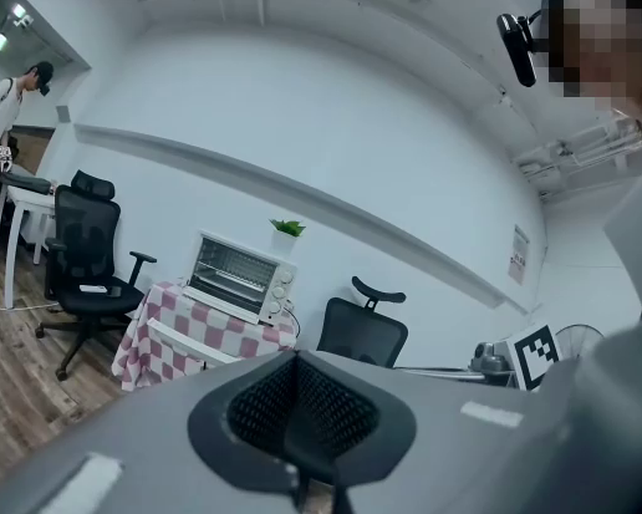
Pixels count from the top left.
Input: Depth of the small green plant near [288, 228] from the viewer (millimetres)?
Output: 724 millimetres
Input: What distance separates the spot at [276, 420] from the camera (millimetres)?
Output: 78 millimetres
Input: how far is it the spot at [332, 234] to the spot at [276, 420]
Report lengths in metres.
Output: 1.285 metres
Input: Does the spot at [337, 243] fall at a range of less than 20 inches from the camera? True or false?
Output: False
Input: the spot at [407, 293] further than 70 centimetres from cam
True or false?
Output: True
